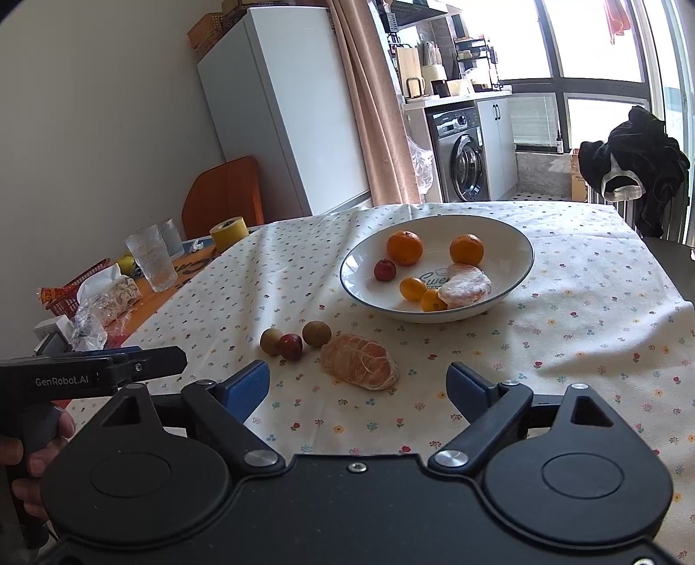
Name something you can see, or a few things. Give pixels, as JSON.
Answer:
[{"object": "white bowl", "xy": [515, 274]}, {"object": "red basket", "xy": [70, 291]}]

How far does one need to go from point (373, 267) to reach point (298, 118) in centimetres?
90.2

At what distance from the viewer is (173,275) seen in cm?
58.4

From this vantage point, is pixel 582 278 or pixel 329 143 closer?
pixel 582 278

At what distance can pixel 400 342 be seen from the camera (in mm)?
291

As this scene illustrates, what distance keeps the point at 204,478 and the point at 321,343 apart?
26.1 cm

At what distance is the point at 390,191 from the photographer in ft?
4.49

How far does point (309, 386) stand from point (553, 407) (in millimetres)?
224

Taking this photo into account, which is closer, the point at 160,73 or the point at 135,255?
the point at 135,255

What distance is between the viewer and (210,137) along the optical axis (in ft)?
4.32

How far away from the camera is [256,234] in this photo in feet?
2.18

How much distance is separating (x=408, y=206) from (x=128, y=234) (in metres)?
1.23

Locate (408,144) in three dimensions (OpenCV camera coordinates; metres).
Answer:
(0.232, -0.639, 1.349)

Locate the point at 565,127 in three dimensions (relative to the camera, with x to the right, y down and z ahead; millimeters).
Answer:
(1738, -1323, 2043)

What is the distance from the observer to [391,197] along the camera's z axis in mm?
1379

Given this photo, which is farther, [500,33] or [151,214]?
[500,33]

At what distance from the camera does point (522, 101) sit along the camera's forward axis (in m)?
2.21

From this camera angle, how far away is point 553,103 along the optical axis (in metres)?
2.03
